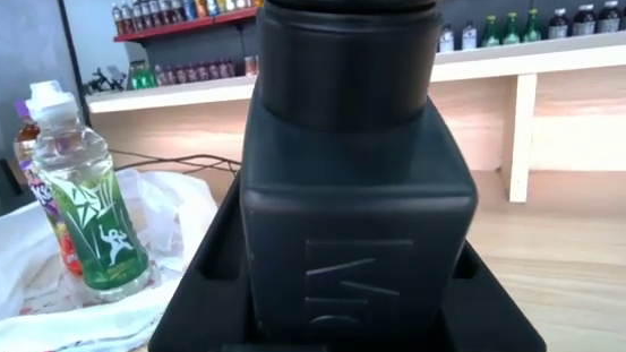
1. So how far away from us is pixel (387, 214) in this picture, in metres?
I'd estimate 0.056 metres.
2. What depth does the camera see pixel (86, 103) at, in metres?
0.683 metres from the camera.
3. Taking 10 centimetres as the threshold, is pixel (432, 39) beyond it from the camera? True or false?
false
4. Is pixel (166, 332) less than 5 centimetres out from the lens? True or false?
false
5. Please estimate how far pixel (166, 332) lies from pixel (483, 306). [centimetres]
Roughly 6.3 centimetres in a straight line.
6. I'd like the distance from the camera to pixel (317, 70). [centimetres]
I'd say 6.1 centimetres.
